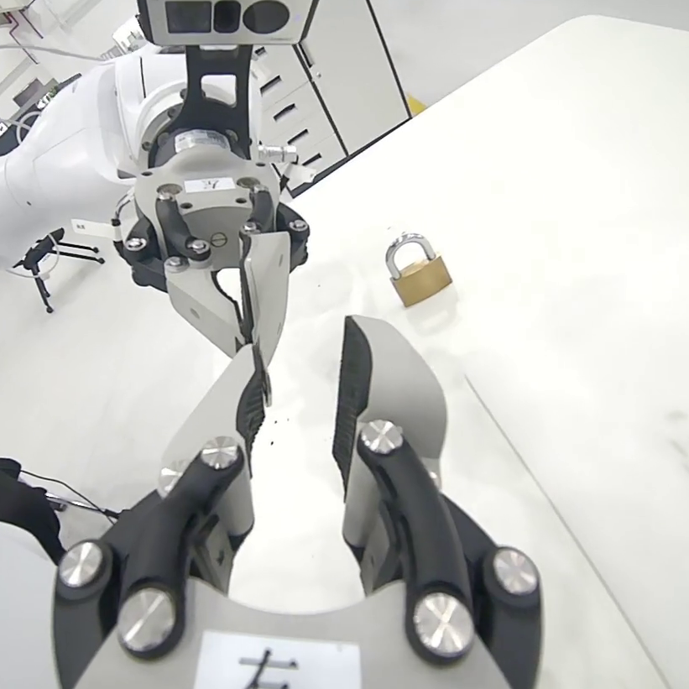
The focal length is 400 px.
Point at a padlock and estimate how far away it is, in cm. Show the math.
Position in the image: (420, 280)
Opposite edges: (391, 278), (437, 255)
Apparent size = sqrt((437 - 391)^2 + (278 - 255)^2) = 51 px
Physical size: about 4.0 cm
Distance = focal length * physical size / apparent size = 400 * 4.0 / 51 = 31.4 cm
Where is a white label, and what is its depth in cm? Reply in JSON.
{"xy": [255, 686], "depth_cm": 5.2}
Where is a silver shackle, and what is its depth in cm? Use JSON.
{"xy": [408, 240], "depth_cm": 33.6}
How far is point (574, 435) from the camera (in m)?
0.219
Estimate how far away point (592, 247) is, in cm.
28.0
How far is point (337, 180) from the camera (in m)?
0.563
